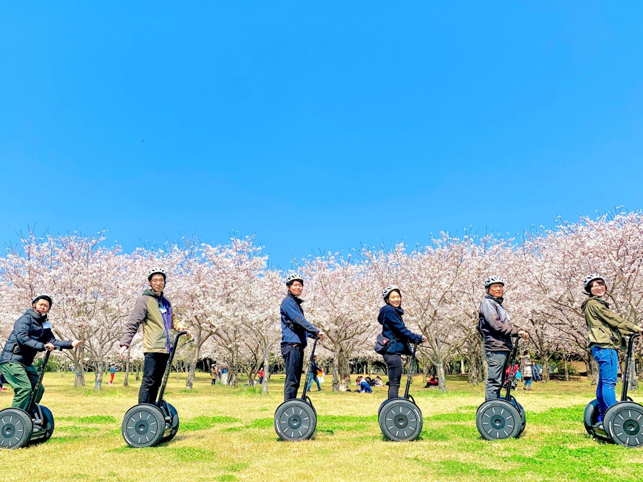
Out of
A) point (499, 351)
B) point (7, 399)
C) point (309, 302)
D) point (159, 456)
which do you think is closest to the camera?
point (159, 456)

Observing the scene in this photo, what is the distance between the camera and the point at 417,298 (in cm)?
2641

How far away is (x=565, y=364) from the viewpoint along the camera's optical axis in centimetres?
4263

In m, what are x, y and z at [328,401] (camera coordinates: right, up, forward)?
(0.23, -5.42, 16.75)

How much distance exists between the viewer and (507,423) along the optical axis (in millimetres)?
6808

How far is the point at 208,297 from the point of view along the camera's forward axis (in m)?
27.5

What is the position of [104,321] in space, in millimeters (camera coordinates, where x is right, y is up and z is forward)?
(-12574, -4685, 28606)

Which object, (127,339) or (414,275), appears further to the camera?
(414,275)

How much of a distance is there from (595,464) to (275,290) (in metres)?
25.2

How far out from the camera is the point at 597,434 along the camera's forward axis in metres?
6.68

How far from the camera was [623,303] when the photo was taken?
2500 cm

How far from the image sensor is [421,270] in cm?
2776

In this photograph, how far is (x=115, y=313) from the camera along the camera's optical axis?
29485 millimetres

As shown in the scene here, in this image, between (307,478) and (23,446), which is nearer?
(307,478)

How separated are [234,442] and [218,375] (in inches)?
1759

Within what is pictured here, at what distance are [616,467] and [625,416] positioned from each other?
51.4 inches

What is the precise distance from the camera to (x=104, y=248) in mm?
36446

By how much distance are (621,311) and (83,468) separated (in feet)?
80.9

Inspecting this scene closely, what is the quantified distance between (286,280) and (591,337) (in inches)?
174

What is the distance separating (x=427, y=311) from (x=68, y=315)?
2039 cm

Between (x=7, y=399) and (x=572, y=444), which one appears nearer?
(x=572, y=444)

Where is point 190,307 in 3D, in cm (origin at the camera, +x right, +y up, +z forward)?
(-822, -414, 3092)

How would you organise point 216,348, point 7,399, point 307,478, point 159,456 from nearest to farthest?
point 307,478 → point 159,456 → point 7,399 → point 216,348
